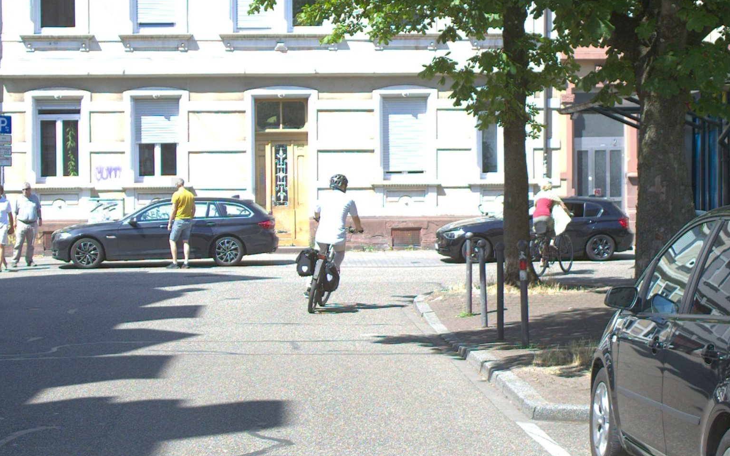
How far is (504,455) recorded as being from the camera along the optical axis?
10208 millimetres

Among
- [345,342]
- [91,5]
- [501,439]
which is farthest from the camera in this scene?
[91,5]

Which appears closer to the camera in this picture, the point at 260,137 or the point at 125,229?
the point at 125,229

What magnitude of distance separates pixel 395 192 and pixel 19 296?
51.6 ft

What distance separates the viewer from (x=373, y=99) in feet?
130

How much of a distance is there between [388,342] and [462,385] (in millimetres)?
3902

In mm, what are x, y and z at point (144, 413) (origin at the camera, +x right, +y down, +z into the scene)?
(-1611, 1350, 11918)

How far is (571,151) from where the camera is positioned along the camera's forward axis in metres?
39.9

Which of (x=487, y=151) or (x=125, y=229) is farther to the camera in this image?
(x=487, y=151)

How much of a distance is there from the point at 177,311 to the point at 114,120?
17.9 m

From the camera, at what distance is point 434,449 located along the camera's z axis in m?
10.5

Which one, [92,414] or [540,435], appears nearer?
[540,435]

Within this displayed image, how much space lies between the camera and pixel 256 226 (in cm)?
3487

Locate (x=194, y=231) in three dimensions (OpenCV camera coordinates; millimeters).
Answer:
(-3571, 67, 34214)

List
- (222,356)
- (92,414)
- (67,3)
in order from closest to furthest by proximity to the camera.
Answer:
(92,414) < (222,356) < (67,3)

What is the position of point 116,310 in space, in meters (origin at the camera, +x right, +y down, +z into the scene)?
(-3.36, 1.11, 22.08)

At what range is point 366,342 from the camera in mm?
17734

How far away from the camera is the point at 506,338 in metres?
17.9

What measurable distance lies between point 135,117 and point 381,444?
1164 inches

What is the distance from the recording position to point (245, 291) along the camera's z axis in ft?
83.3

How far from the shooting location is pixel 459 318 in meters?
20.2

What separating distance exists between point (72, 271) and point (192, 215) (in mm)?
3417

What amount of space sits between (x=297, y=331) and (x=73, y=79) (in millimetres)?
21695
